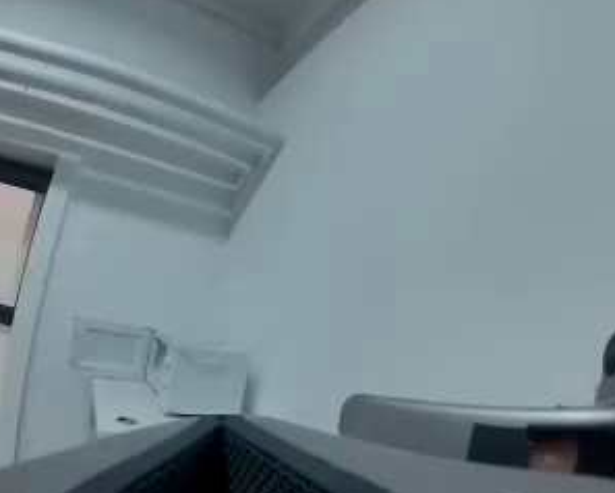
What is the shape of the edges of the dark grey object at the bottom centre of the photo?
The edges meet at a point, forming an inverted V shape.
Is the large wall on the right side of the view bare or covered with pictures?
Bare
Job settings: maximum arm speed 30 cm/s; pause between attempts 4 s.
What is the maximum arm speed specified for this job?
30 cm/s
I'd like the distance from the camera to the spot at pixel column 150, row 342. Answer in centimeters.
123.0 cm.
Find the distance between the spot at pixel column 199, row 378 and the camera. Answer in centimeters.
97.7 cm.
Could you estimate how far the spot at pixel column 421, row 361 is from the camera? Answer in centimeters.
72.9 cm.
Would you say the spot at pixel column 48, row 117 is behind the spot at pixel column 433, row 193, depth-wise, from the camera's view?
Yes.
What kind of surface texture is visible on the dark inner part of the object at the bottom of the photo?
A mesh-like texture
